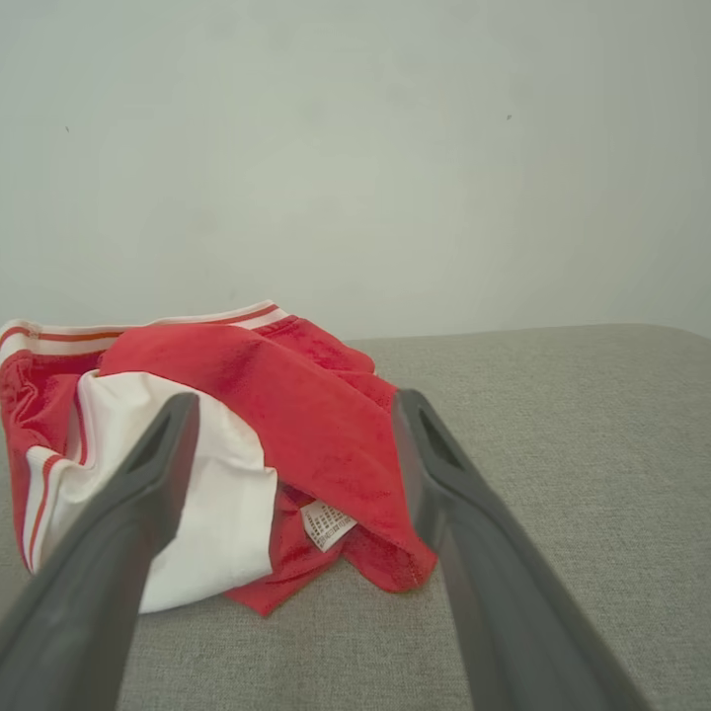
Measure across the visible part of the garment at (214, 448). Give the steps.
Real size ~ 12.4 cm
Edges: (205, 317), (225, 589)
Size in the image = sqrt((225 - 205)**2 + (589 - 317)**2) = 273 px
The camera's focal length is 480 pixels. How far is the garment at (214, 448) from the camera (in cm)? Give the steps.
Distance = focal length * real size / size in the image = 480 * 12.4 / 273 = 21.8 cm
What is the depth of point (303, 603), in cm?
21.6
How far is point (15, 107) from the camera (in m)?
0.60
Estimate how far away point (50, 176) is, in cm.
63.6
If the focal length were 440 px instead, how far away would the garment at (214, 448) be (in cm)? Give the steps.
Distance = focal length * real size / size in the image = 440 * 12.4 / 273 = 20.0 cm
